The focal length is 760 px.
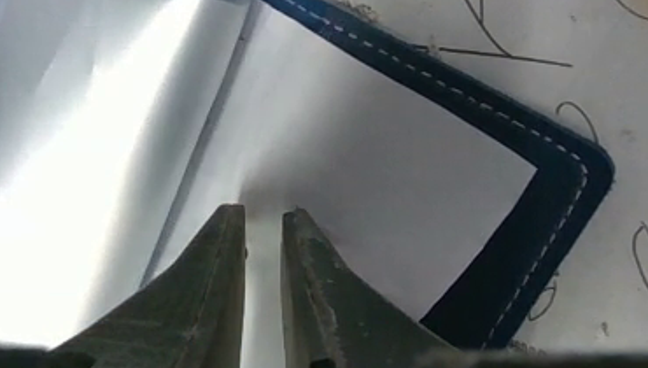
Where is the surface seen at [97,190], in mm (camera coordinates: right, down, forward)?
(-48, 1, 157)

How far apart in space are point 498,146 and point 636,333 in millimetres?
39

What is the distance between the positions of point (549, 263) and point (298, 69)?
0.189 ft

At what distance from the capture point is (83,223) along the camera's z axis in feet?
0.523

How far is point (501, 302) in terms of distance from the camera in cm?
14.0

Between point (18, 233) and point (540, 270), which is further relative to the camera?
point (18, 233)

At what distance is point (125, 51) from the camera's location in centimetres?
14.6

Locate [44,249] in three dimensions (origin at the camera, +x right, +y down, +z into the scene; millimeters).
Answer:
(-61, 14, 163)

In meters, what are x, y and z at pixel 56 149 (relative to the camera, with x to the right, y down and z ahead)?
(-0.056, -0.007, 0.156)

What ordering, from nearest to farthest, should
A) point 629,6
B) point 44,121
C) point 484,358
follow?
point 484,358 < point 629,6 < point 44,121

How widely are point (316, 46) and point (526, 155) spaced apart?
0.142ft

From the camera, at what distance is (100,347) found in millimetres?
80

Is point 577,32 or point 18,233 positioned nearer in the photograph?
point 577,32

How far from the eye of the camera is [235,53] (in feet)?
0.493

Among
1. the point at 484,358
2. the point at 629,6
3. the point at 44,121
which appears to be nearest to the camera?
the point at 484,358

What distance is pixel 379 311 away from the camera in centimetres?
9.6

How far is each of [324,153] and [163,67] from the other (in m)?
0.036

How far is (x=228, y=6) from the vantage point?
143 mm

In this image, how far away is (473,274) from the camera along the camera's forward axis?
14.0 centimetres

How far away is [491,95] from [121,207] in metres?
0.078

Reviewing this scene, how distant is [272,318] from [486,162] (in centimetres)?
5.5

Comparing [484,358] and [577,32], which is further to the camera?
[577,32]

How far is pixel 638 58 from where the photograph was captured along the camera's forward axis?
0.409 ft
